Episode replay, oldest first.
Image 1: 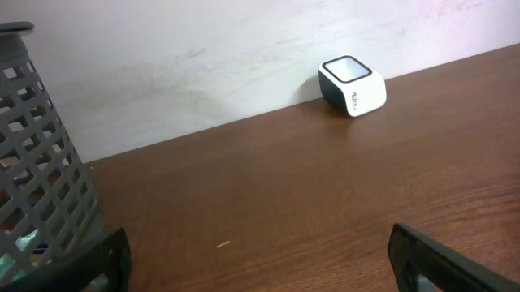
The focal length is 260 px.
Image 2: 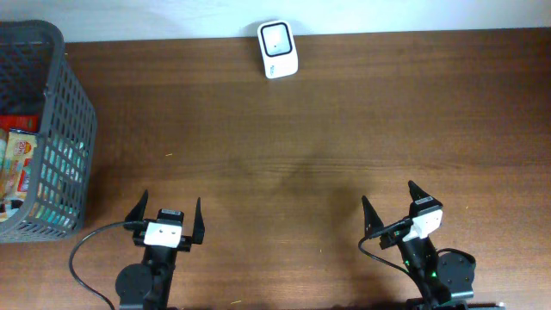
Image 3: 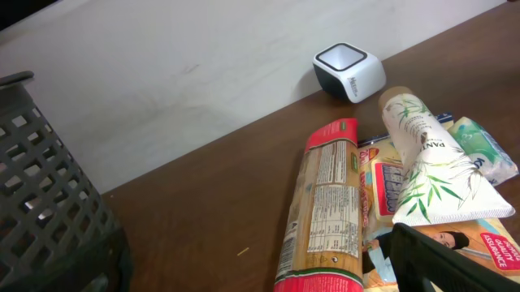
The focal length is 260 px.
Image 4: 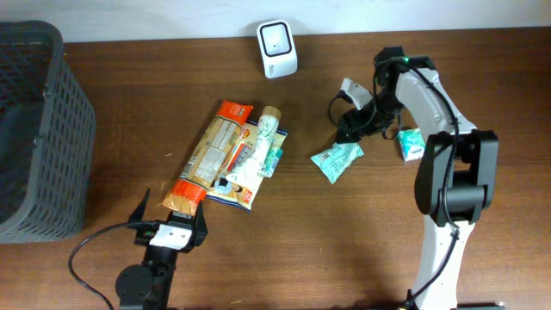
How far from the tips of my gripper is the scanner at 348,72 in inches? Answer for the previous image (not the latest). Approximately 17.5 inches
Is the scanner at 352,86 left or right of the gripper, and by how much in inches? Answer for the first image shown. Right 6.5 inches
